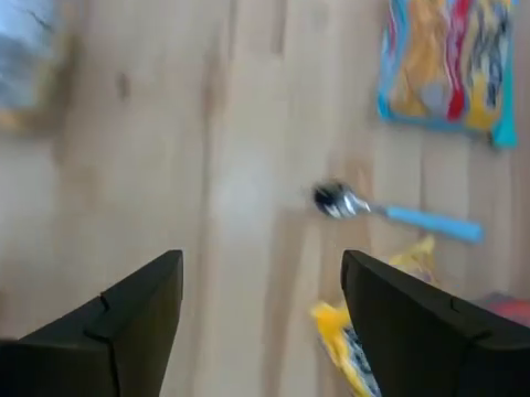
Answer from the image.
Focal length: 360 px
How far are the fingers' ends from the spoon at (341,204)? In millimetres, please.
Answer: 201
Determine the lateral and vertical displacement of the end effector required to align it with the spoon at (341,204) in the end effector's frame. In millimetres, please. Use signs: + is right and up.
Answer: [78, -47]
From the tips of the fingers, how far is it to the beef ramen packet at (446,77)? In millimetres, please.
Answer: 257
